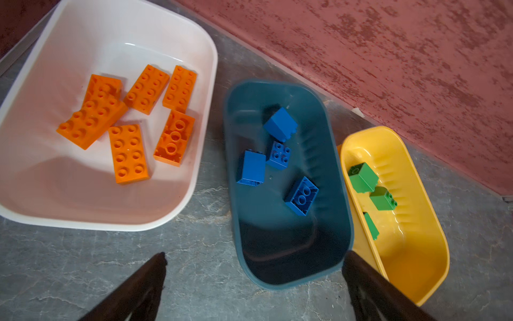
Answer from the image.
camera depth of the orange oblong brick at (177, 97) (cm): 25.9
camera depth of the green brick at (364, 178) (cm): 31.5
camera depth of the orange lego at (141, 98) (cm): 24.1
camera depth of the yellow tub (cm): 33.8
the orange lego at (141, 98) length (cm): 6.4
